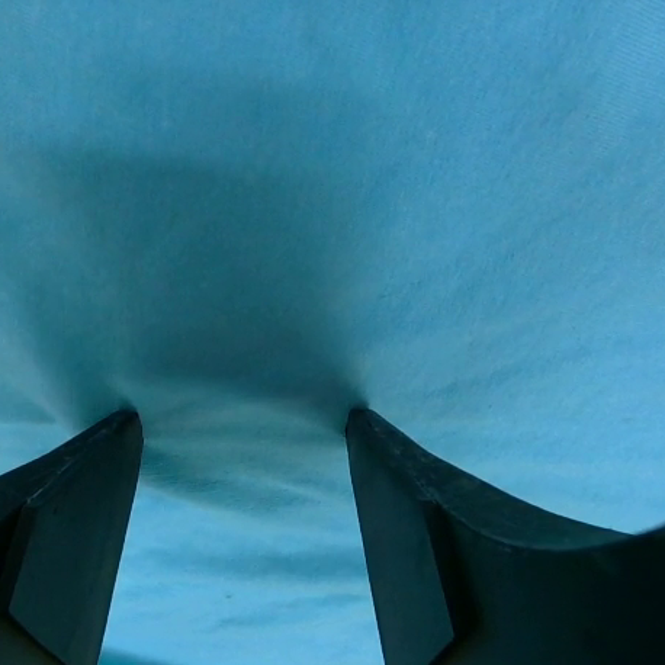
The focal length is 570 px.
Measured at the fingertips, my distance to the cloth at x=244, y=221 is 56 mm.
